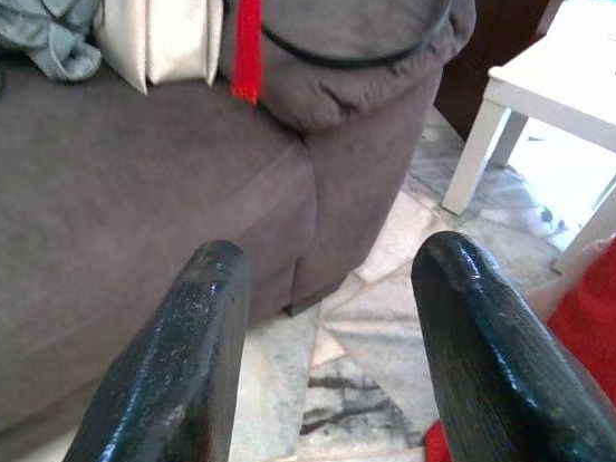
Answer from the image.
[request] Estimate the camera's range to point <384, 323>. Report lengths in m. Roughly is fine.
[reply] 0.87
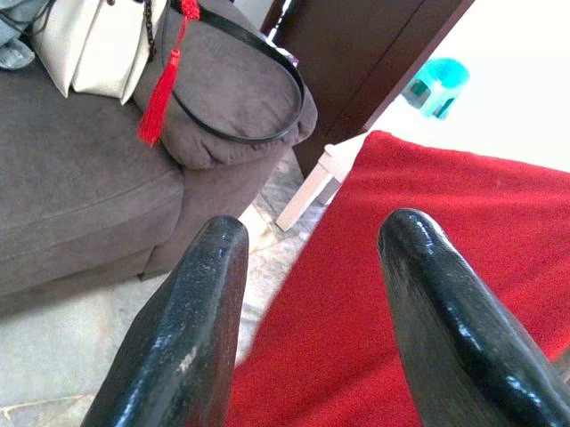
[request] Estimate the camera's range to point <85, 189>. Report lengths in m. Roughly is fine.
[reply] 0.48
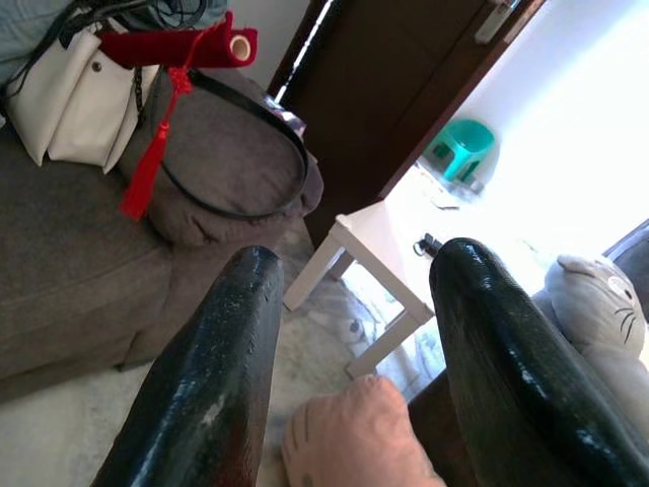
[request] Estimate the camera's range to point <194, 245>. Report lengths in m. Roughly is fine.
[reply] 0.57
